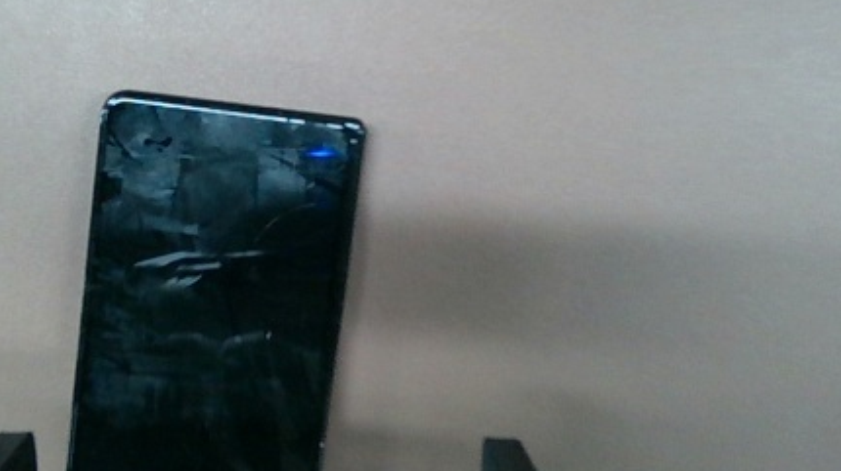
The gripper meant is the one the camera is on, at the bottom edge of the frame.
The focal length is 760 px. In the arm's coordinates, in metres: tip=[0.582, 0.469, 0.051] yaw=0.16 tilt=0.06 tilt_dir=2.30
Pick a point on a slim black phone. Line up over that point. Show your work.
Slim black phone: at (210, 364)
Going straight down, the gripper lands at: (279, 387)
Offset right in the picture: about -0.019 m
Offset up in the picture: about 0.007 m
Picture right, in the arm's axes = (cos(yaw), sin(yaw)) = (cos(0.16), sin(0.16)) = (0.987, 0.159)
Picture up, in the arm's axes = (-sin(yaw), cos(yaw)) = (-0.159, 0.987)
Move = offset right * picture right + offset up * picture up = -0.019 * (0.987, 0.159) + 0.007 * (-0.159, 0.987) = (-0.020, 0.004) m
New position = tip + move = (0.582, 0.469) + (-0.020, 0.004) = (0.562, 0.473) m
Distance to move = sqrt((-0.020)^2 + 0.004^2) = 0.02040 m
Lined up before moving (within 0.02 m)? 0.02040 >= 0.02, so no
